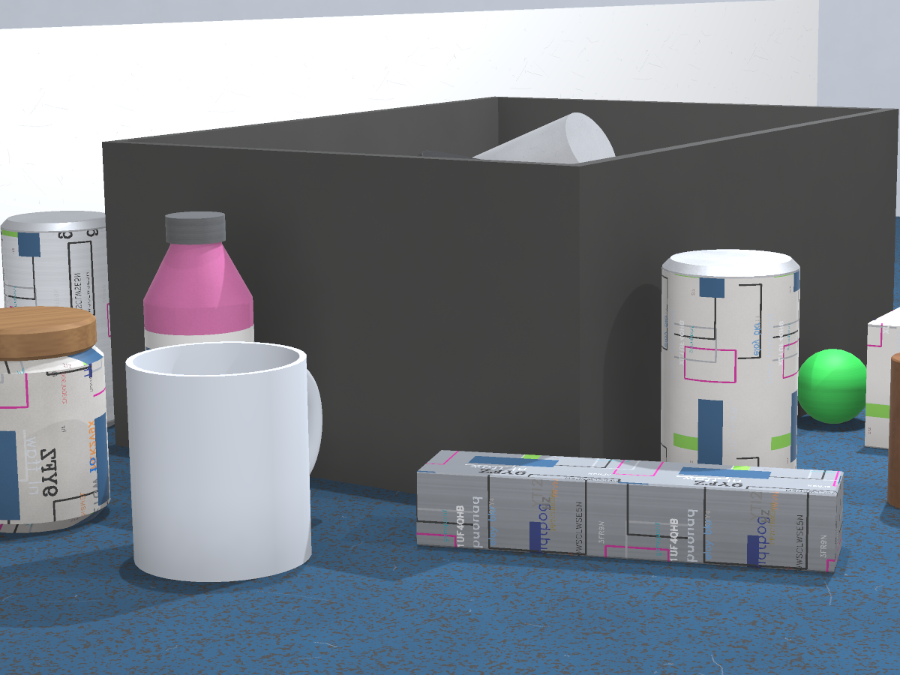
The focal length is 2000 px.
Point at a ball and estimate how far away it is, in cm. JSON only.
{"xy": [832, 386], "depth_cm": 113.0}
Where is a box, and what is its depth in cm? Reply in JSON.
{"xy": [632, 509], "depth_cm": 89.1}
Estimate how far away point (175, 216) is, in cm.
100.6
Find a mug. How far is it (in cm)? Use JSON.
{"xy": [221, 459], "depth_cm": 86.2}
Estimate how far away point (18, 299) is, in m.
1.14
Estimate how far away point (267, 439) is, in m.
0.87
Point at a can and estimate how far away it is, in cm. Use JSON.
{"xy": [730, 358], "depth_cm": 94.1}
